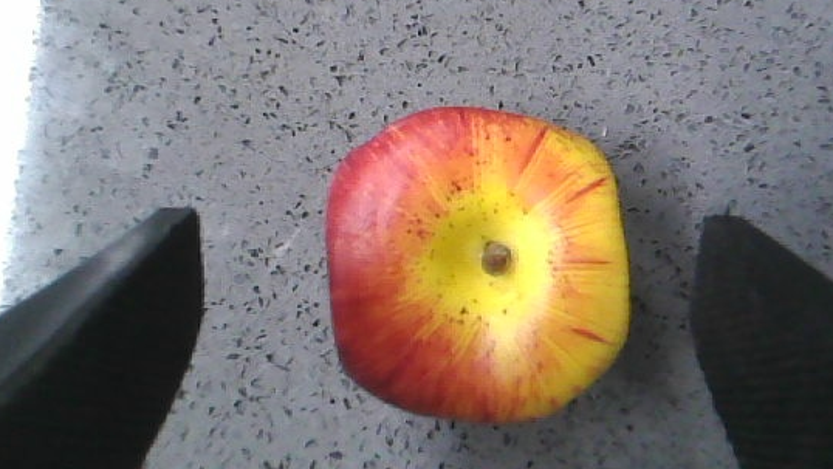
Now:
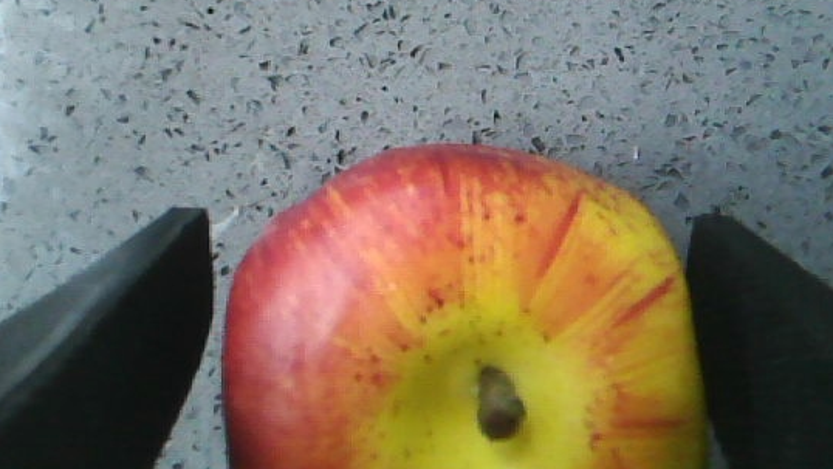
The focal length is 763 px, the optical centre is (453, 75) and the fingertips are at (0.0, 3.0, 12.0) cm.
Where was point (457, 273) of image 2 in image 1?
[469, 171]
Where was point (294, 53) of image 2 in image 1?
[355, 60]
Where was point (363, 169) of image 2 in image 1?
[410, 115]
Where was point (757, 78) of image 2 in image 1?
[694, 78]
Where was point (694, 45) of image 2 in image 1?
[646, 54]
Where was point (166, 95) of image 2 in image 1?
[264, 89]
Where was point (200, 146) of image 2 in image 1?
[288, 125]
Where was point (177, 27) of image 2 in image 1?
[272, 41]
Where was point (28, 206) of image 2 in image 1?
[167, 167]
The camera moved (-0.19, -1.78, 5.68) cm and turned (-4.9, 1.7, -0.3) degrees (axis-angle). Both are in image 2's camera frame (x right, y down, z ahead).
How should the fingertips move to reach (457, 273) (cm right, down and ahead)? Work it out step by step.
In image 1: (469, 171)
Lens distortion: small
With the camera's turn undone = (469, 171) rotated by (4.9, -1.7, 0.3) degrees = (446, 105)
Disparity in y = 105 − 273 = -168 px
Pixels from centre = 105 − 75 = 30 px
Depth = (focal length × move down − pixels from centre × move ahead) ÷ disparity = (763 × (-1.78) − 30 × 5.68) ÷ (-168) = (-1358.14 − 170.4) ÷ (-168) = -1528.54 ÷ (-168) = 9.1 cm
Right of the camera = (x − centre x) × depth ÷ focal length = (457 − 453) × 9.1 ÷ 763 = 0.0 cm
Down from the camera = (y − centre y) × depth ÷ focal length = (273 − 75) × 9.1 ÷ 763 = 2.4 cm
Offset = (right, down, depth) − fingertips = (0.0, 2.4, 9.1) − (0.0, 3.0, 12.0) = (0.0, -0.6, -2.9) cm
Would the fingertips close on that exact spot? maybe
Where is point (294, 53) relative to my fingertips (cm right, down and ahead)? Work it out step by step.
In image 1: (355, 60)
Lens distortion: small
With the camera's turn undone = (355, 60) rotated by (4.9, -1.7, 0.3) degrees = (332, -6)
Disparity in y = -6 − 53 = -59 px
Pixels from centre = -6 − 75 = -81 px
Depth = (focal length × move down − pixels from centre × move ahead) ÷ disparity = (763 × (-1.78) − (-81) × 5.68) ÷ (-59) = (-1358.14 − (-460.08)) ÷ (-59) = -898.06 ÷ (-59) = 15.2 cm
Right of the camera = (x − centre x) × depth ÷ focal length = (294 − 453) × 15.2 ÷ 763 = -3.2 cm
Down from the camera = (y − centre y) × depth ÷ focal length = (53 − 75) × 15.2 ÷ 763 = -0.4 cm
Offset = (right, down, depth) − fingertips = (-3.2, -0.4, 15.2) − (0.0, 3.0, 12.0) = (-3.2, -3.4, 3.2) cm
Would the fingertips close on that exact spot? no
